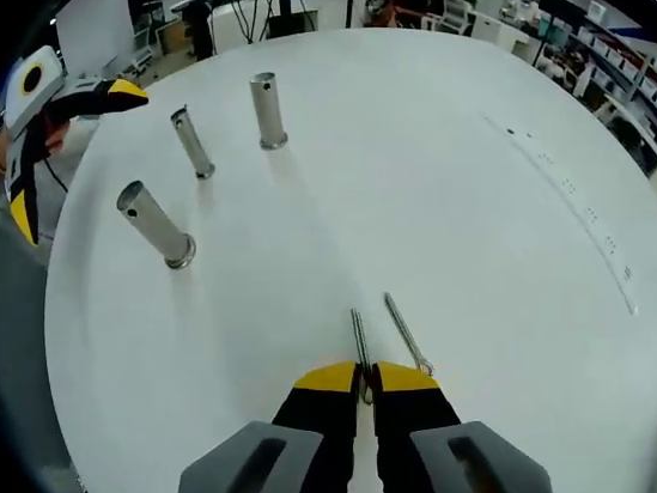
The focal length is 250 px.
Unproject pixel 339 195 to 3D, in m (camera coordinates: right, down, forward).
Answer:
(0.007, -0.036, 0.175)

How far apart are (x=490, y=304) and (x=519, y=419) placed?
8.1 cm

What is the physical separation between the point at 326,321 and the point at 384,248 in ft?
0.187

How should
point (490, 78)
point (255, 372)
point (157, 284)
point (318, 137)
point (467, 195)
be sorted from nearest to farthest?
point (255, 372) < point (157, 284) < point (467, 195) < point (318, 137) < point (490, 78)

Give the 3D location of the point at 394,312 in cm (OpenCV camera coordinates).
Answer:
(3.6, 3.7, 13.3)

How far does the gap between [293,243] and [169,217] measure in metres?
0.111

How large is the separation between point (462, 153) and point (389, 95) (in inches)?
4.62

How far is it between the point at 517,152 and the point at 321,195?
0.219 metres

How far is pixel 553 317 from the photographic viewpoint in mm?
121

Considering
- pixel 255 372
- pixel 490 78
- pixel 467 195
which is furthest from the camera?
pixel 490 78

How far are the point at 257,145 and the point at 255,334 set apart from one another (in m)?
0.160

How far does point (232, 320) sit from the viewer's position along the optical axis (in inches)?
5.32

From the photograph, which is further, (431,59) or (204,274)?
(431,59)

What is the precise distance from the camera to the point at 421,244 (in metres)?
0.154

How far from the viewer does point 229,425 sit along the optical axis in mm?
105

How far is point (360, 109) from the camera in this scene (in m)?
0.232

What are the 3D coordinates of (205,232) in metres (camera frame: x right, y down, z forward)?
(-0.088, -0.010, 0.165)

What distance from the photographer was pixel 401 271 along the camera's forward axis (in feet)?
0.478

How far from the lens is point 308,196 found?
0.575ft

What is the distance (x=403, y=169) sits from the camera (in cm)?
18.6

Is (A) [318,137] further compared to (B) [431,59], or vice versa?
(B) [431,59]

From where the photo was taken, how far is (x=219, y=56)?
38.1cm

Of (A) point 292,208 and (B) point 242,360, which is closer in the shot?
(B) point 242,360
